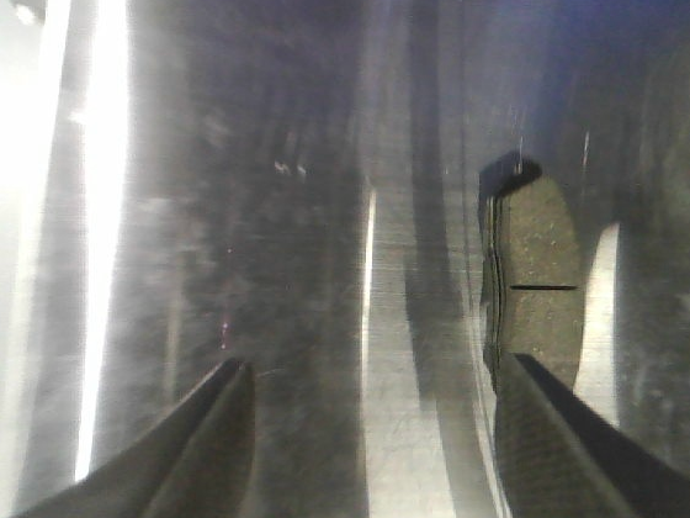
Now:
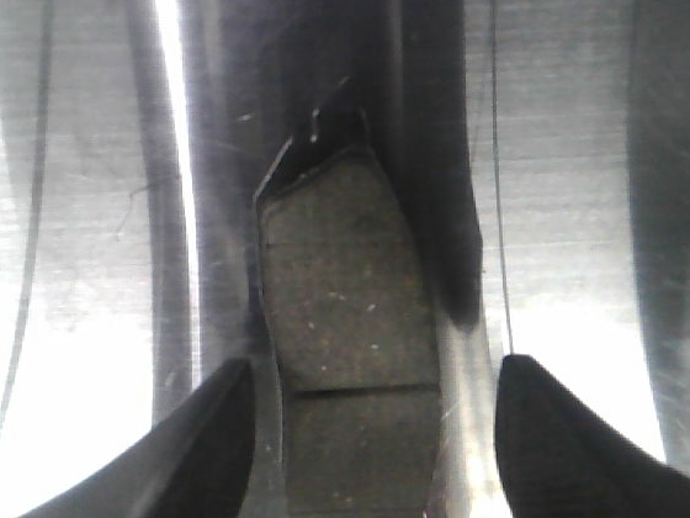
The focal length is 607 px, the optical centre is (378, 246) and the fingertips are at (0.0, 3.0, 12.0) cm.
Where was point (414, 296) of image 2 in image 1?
[572, 239]
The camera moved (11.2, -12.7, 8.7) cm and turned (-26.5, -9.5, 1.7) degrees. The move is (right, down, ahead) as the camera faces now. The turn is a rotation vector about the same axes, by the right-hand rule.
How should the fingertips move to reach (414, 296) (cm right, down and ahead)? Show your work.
In image 1: (572, 239)
Lens distortion: small
With the camera's turn undone = (572, 239) rotated by (26.5, 9.5, -1.7) degrees = (722, -89)
Disparity in y = -89 - 296 = -385 px
Pixels from centre = -89 - 246 = -335 px
Depth = (focal length * move down - pixels from centre * move ahead) / disparity = (607 * (-12.7) - (-335) * 8.7) / (-385) = (-7708.9 - (-2914.5)) / (-385) = -4794.4 / (-385) = 12.5 cm
Right of the camera = (x - centre x) * depth / focal length = (414 - 378) * 12.5 / 607 = 0.7 cm
Down from the camera = (y - centre y) * depth / focal length = (296 - 246) * 12.5 / 607 = 1.0 cm
From the fingertips = (right, down, depth) - fingertips = (0.7, 1.0, 12.5) - (0.0, 3.0, 12.0) = (0.7, -2.0, 0.5) cm
Between the fingers? maybe
